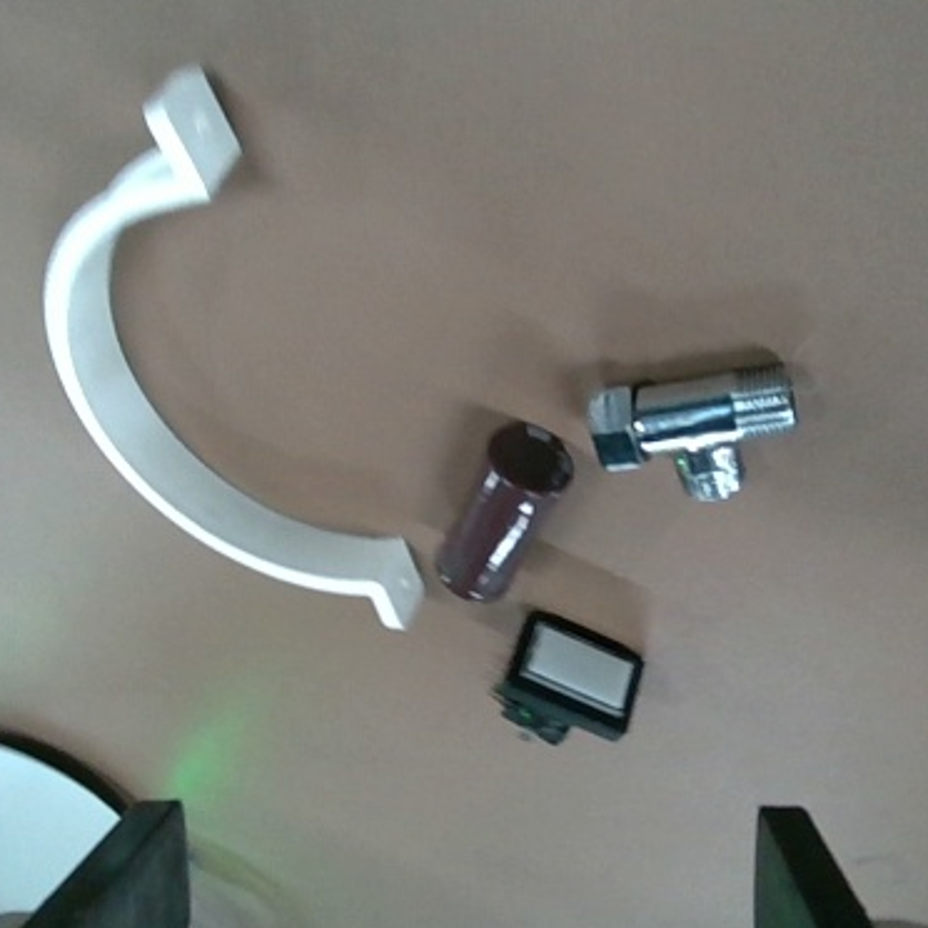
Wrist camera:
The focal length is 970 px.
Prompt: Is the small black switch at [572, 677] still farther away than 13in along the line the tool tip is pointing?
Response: no

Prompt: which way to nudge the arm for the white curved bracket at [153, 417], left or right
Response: left

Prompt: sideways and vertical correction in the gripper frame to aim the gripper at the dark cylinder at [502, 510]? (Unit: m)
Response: 0.001m to the right, 0.044m up

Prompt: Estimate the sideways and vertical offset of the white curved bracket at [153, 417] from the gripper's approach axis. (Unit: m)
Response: 0.128m to the left, 0.073m up

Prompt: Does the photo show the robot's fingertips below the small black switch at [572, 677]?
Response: yes

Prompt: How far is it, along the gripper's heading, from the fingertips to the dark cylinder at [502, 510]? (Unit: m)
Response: approximately 0.146m

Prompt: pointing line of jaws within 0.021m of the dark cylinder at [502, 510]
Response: no

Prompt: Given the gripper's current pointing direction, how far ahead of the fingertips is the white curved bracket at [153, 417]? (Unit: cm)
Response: approximately 19.3cm

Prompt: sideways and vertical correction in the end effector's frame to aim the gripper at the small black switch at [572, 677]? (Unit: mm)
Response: 25mm to the right, 24mm down

